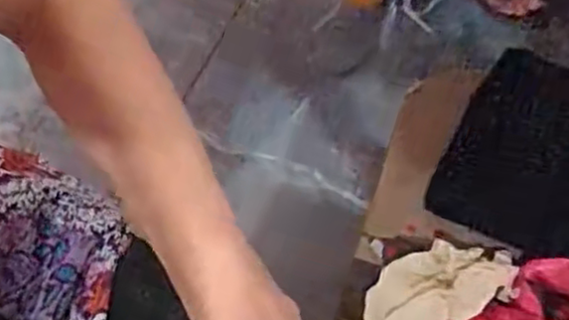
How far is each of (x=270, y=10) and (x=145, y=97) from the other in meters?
0.852

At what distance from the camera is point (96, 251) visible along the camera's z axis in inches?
19.01

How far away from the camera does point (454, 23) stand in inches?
42.75

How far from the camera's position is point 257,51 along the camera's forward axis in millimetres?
1128

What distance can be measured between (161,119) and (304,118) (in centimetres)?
72.8

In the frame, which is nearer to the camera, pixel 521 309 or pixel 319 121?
pixel 521 309

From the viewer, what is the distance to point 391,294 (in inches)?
14.47

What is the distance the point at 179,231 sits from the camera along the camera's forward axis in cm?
29.9

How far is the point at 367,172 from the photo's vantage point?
980 millimetres

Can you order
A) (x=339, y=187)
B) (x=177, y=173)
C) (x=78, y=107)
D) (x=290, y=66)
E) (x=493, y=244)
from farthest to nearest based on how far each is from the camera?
1. (x=290, y=66)
2. (x=339, y=187)
3. (x=493, y=244)
4. (x=78, y=107)
5. (x=177, y=173)

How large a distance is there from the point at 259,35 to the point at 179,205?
0.856m

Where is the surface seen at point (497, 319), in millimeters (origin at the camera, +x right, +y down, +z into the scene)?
(109, 82, 362)

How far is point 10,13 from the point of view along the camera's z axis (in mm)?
345

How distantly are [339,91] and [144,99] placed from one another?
0.747 metres

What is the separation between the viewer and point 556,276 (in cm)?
37.4

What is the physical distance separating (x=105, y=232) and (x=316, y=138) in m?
0.563

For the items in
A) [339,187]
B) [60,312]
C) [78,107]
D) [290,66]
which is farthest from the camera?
[290,66]

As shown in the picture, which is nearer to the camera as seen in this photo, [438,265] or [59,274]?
[438,265]

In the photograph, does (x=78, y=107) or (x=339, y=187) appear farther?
(x=339, y=187)

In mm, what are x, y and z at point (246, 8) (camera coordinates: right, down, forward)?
(-63, -249, 1142)

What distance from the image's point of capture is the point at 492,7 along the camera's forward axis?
1078 millimetres

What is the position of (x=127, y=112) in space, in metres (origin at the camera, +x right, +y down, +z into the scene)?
(-0.073, -0.022, 0.316)

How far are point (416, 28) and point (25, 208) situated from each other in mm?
770
